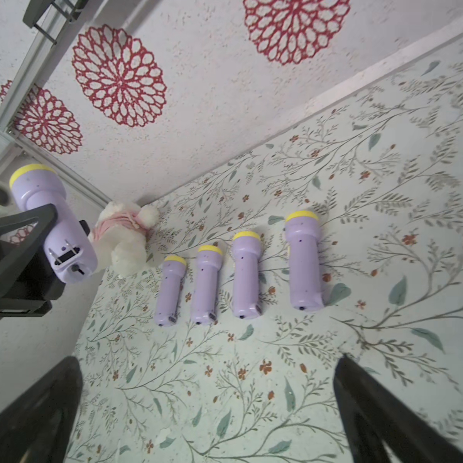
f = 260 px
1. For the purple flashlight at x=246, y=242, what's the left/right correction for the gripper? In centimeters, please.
Right by 5.6 cm
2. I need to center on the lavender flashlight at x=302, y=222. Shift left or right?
Right
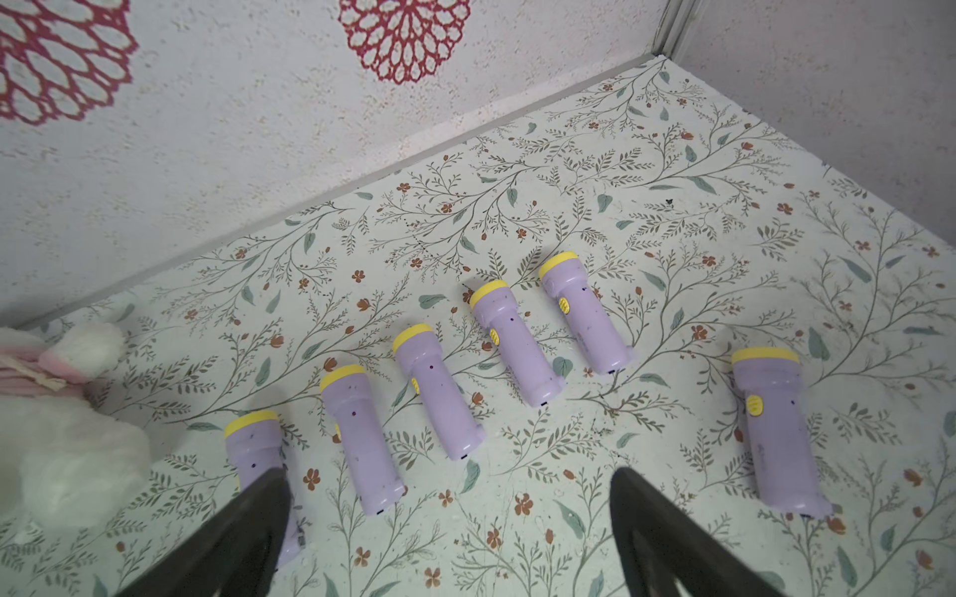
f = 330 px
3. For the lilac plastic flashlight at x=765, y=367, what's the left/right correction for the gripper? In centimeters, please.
Right by 26.9 cm
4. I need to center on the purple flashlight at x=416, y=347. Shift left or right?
Left
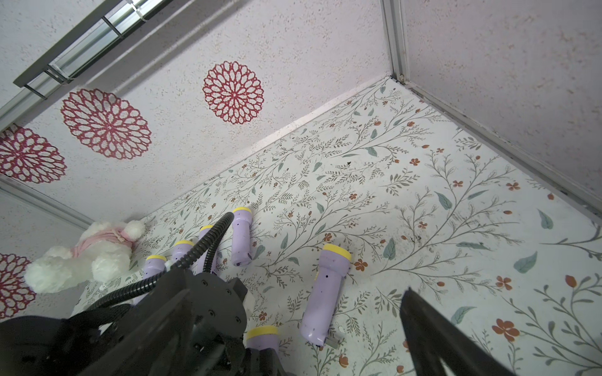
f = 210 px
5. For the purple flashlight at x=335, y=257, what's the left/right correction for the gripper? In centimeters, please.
Right by 5.2 cm
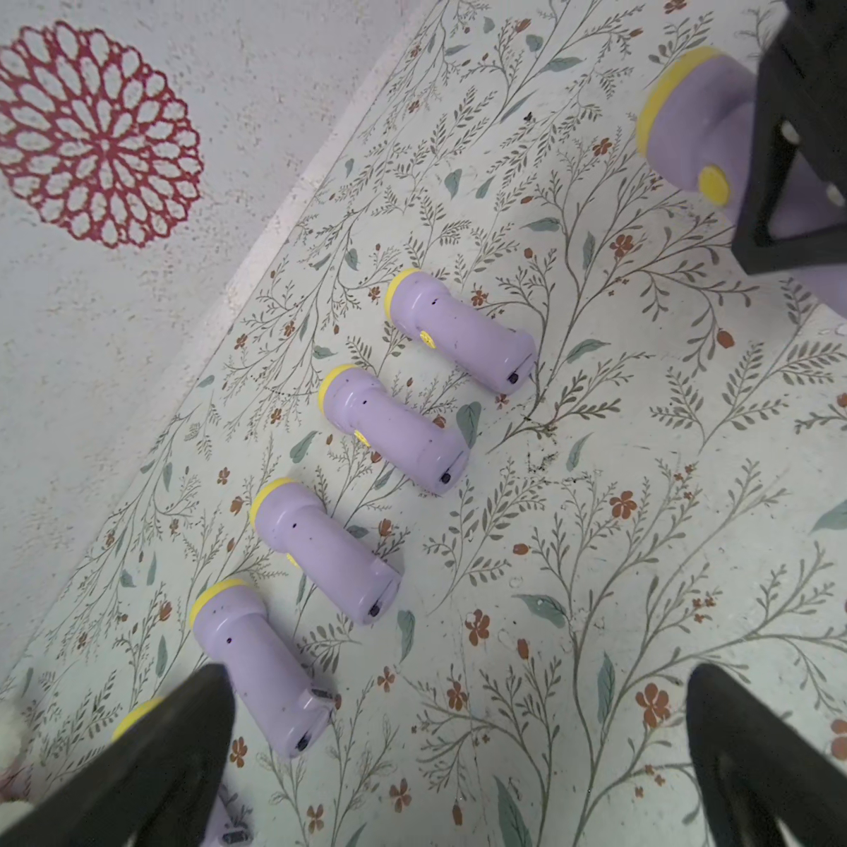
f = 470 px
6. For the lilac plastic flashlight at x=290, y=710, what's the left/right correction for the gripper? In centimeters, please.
Left by 10.5 cm
